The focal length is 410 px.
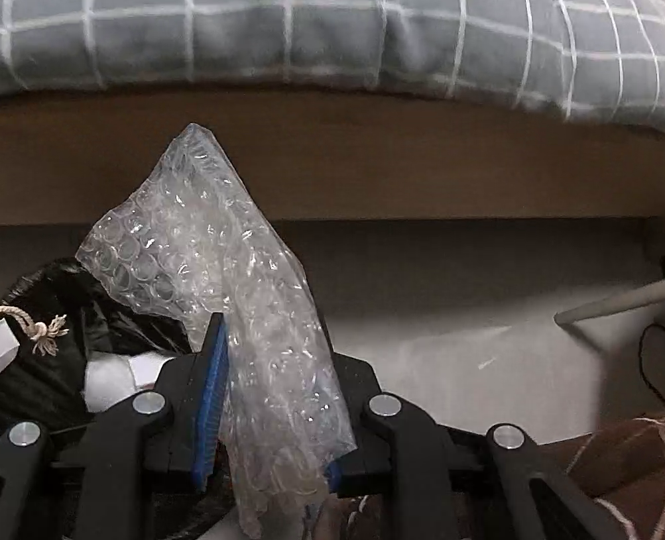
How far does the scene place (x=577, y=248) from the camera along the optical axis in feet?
2.50

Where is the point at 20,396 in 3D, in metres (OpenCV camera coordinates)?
(-0.313, 0.143, 0.318)

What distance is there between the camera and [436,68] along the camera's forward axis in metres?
0.20

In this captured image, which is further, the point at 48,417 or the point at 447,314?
the point at 447,314

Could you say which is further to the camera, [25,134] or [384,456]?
[25,134]

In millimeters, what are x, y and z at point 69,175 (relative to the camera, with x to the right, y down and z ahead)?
(-199, -70, 259)

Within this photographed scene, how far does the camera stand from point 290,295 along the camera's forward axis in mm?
105

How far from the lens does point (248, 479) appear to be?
0.09 m

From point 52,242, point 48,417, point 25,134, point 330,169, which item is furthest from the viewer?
point 52,242

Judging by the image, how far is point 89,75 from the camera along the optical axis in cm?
15.9

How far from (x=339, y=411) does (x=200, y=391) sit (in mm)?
29

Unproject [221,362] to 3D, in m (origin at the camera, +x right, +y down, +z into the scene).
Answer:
(-0.027, 0.023, 0.097)

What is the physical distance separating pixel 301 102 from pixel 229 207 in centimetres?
13.9

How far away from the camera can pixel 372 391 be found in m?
0.09

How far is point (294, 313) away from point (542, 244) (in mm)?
777

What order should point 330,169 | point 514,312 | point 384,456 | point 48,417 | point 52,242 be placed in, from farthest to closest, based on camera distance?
point 514,312
point 52,242
point 48,417
point 330,169
point 384,456

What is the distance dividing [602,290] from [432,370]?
1.488 ft

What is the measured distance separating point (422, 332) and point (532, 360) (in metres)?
0.23

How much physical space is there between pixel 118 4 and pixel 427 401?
2.004 ft

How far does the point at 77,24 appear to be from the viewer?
13.6 centimetres

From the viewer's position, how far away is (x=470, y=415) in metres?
0.60

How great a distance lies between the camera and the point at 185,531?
0.870ft

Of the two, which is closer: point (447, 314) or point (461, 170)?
point (461, 170)
